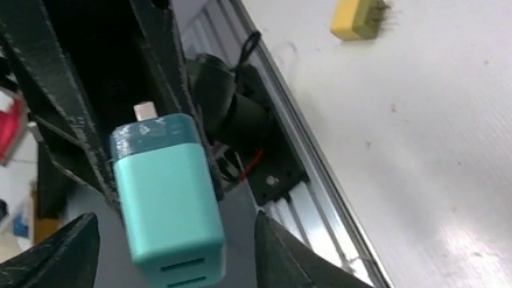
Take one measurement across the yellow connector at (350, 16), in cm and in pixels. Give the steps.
Physical size ≈ 5.2 cm
Edges: (332, 16), (384, 16)
Size in the image = 384 - 332 = 52 px
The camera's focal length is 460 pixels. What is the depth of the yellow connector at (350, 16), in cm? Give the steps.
Distance from the camera = focal length · physical size / size in the image = 460 · 5.2 / 52 = 46.0 cm
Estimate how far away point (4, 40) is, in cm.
16.9
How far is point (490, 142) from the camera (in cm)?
36.0
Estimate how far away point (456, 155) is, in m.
0.377
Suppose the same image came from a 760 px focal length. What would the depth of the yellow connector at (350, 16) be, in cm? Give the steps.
Distance from the camera = focal length · physical size / size in the image = 760 · 5.2 / 52 = 76.0 cm
